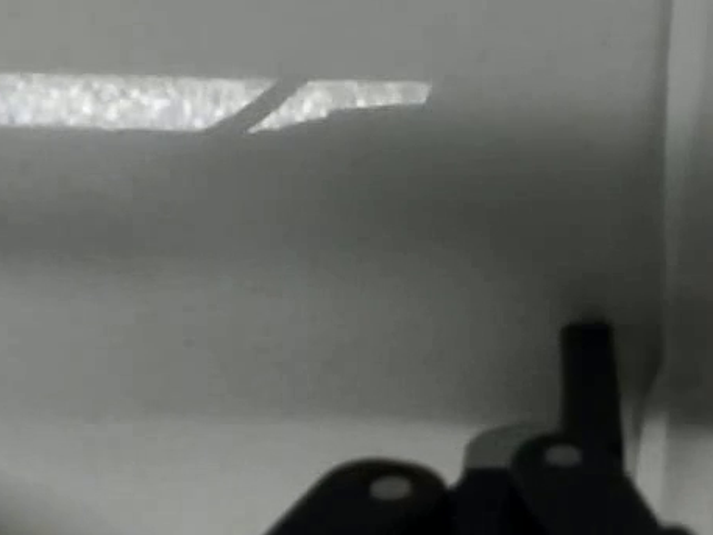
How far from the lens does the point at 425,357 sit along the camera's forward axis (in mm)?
169

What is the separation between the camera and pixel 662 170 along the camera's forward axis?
0.154 metres

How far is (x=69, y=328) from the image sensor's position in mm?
175

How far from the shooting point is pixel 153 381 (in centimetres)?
17.6

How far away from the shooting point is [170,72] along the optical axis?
15.8cm

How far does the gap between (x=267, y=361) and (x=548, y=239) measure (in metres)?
0.045

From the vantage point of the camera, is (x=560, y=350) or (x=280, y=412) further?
(x=280, y=412)

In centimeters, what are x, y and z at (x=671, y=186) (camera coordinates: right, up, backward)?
(4.4, 1.1, -15.5)

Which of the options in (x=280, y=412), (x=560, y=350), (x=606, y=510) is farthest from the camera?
(x=280, y=412)

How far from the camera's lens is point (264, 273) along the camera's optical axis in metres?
0.168

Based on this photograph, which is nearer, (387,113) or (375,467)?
(375,467)

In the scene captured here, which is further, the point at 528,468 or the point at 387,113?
the point at 387,113

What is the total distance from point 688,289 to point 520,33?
44 millimetres

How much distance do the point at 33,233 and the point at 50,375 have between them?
2.2 centimetres

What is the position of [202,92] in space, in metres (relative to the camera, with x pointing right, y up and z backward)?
(-0.020, 0.023, -0.159)

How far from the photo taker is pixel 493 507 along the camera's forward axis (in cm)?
12.5

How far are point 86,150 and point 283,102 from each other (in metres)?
0.028

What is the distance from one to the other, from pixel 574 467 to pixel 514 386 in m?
0.048

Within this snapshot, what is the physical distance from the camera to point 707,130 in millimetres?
151

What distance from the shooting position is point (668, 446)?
0.170 meters

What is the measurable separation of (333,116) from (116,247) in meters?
0.037

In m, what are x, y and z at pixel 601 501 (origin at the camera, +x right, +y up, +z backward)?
(0.025, -0.024, -0.115)

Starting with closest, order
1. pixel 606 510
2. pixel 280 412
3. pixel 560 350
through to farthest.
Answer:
pixel 606 510 < pixel 560 350 < pixel 280 412
